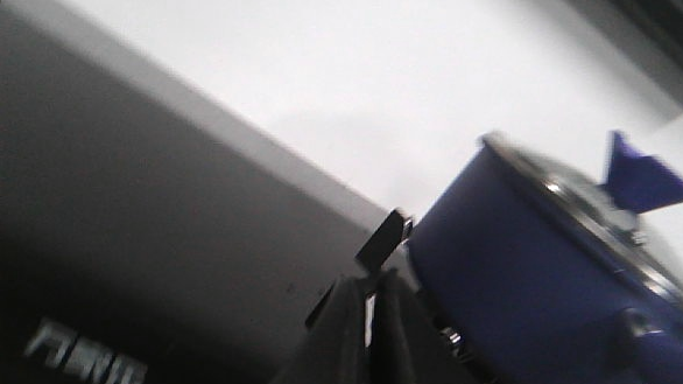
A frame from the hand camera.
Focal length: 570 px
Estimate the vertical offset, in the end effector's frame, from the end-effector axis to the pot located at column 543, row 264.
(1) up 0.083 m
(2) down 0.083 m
2

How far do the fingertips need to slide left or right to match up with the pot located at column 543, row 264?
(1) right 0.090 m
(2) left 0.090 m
1

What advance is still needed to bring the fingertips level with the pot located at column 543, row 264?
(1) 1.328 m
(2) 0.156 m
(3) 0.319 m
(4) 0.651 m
2

